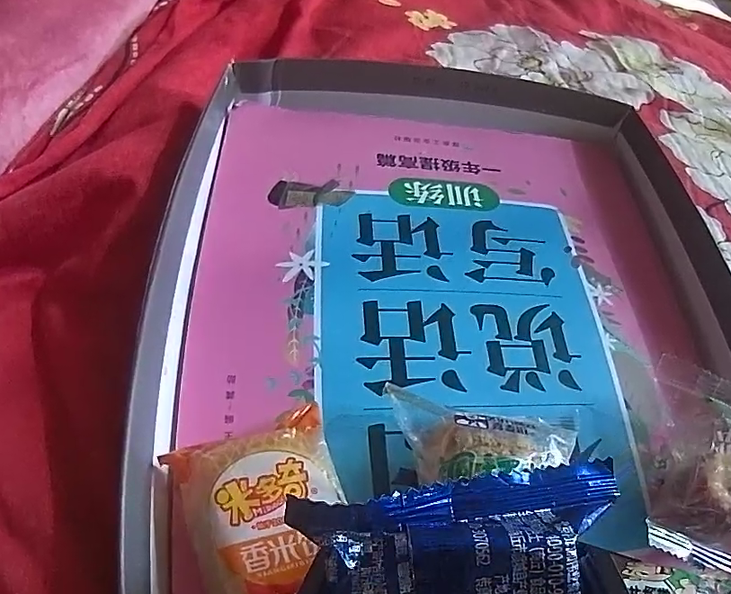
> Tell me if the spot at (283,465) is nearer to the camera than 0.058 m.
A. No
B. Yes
A. No
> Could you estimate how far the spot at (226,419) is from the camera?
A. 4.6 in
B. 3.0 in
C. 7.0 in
C. 7.0 in
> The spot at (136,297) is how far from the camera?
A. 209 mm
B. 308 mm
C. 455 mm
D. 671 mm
A. 209 mm
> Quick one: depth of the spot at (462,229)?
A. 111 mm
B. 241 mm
B. 241 mm
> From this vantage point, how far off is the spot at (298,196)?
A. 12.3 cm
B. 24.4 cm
B. 24.4 cm
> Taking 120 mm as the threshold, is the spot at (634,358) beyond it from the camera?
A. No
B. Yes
B. Yes
